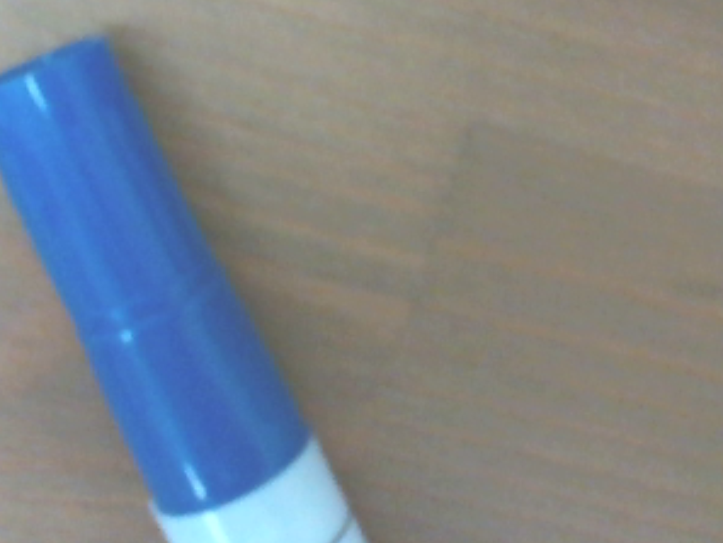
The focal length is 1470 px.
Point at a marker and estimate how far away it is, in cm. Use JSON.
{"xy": [251, 510], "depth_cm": 12.4}
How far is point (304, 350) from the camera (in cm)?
13.8
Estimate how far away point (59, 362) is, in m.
0.14
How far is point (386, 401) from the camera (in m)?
0.14
